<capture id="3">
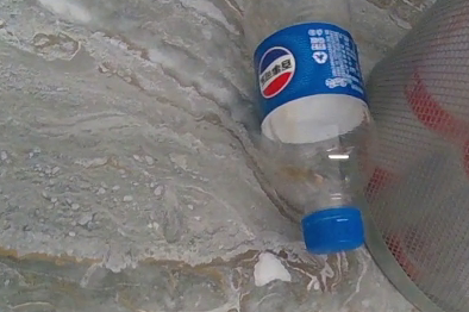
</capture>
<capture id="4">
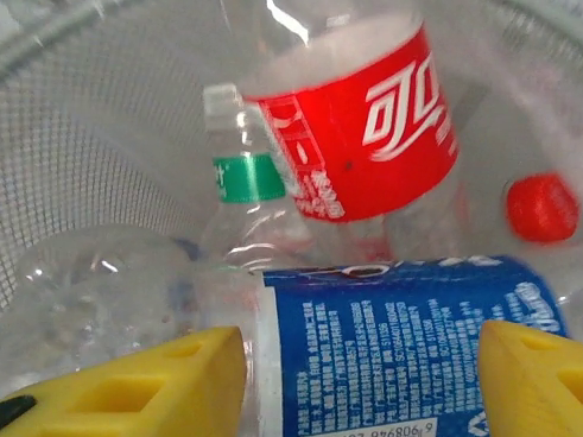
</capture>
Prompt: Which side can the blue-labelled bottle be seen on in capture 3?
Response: right

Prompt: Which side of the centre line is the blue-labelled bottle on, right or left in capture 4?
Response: right

